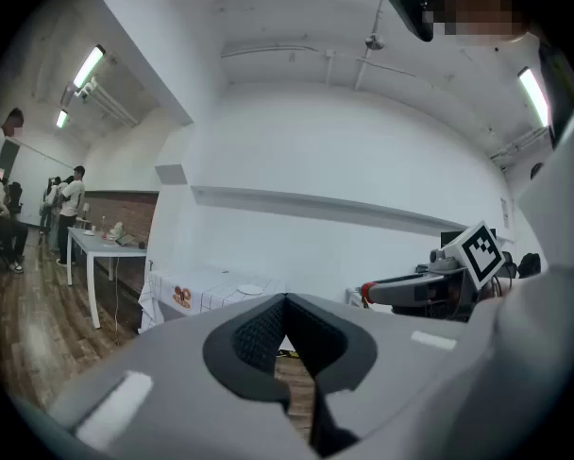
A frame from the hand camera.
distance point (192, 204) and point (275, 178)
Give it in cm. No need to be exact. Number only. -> 86
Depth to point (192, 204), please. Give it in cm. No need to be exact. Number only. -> 124
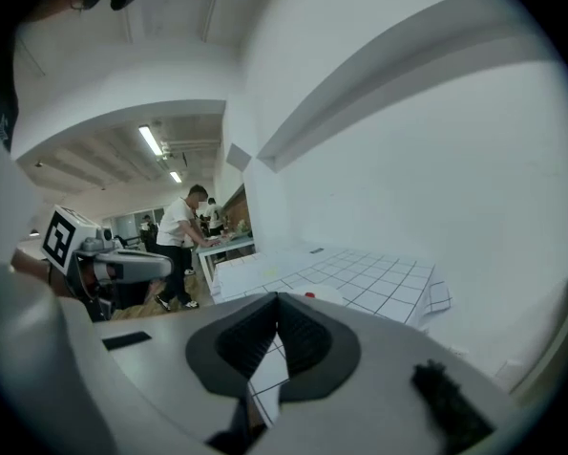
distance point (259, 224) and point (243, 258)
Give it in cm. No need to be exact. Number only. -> 46
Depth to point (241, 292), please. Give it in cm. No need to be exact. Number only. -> 46
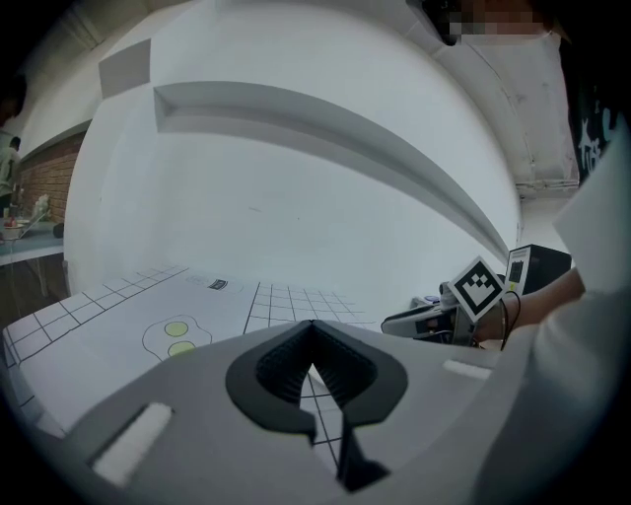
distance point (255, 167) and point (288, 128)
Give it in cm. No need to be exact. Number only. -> 22
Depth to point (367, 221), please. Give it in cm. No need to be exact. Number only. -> 67
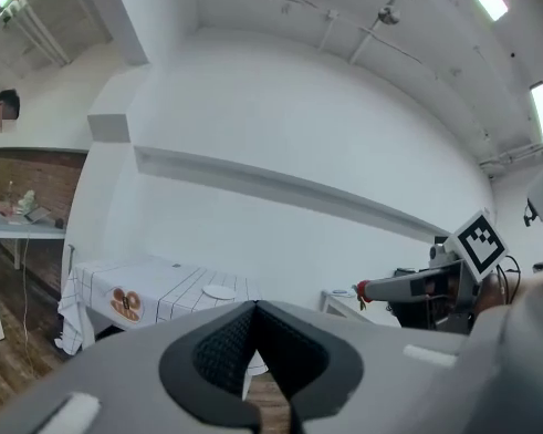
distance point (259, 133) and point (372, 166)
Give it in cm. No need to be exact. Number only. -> 90
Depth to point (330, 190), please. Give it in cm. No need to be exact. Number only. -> 118
